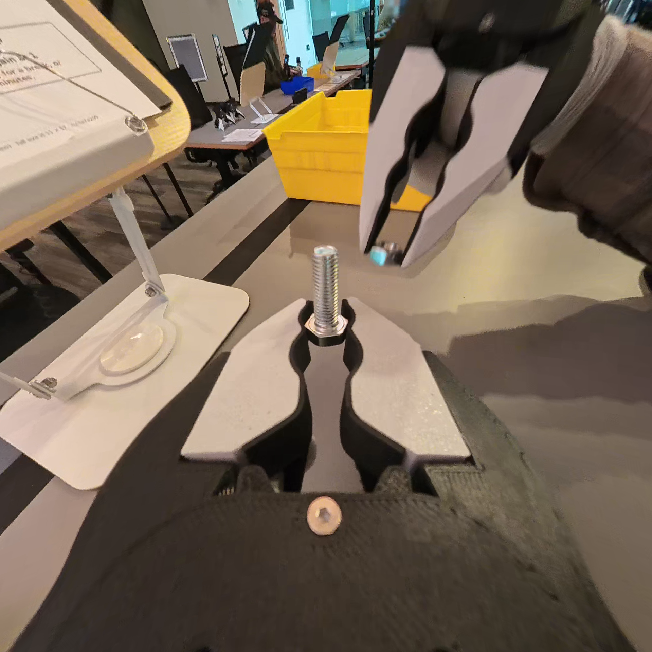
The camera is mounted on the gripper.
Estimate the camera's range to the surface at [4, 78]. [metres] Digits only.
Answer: 0.169
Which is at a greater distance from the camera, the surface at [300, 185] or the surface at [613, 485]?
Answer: surface at [300, 185]
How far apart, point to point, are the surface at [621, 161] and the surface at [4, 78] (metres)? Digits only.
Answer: 0.405
